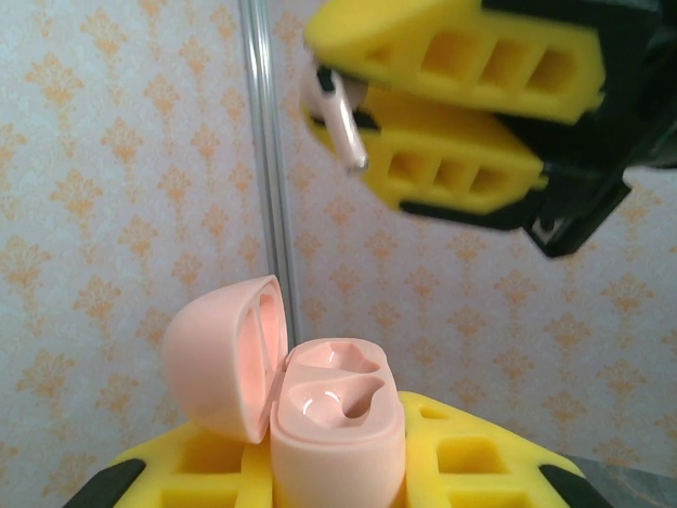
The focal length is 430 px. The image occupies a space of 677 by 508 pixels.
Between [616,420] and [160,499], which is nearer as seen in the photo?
[160,499]

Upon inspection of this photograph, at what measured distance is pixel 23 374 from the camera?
43.1 centimetres

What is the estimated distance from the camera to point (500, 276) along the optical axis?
0.64m

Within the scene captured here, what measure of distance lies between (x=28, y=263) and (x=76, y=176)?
10.9 centimetres

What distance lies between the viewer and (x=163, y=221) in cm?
58.3

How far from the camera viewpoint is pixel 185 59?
1.992ft

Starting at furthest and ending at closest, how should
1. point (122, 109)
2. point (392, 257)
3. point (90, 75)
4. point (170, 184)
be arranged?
1. point (392, 257)
2. point (170, 184)
3. point (122, 109)
4. point (90, 75)

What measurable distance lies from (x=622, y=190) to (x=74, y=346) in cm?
53.5

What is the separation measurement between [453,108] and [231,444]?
0.322 feet

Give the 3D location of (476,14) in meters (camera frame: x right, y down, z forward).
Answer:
(0.027, -0.046, 0.082)

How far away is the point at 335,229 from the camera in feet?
2.46

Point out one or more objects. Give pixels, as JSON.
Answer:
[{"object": "pink charging case", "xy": [335, 425]}]

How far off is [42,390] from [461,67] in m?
0.53

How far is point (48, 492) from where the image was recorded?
1.489 feet

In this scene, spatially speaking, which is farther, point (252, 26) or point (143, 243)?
point (252, 26)

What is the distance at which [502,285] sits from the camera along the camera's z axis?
0.64 metres

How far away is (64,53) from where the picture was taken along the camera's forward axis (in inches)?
18.09

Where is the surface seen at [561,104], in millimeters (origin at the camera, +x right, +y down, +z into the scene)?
(51, -34, 97)
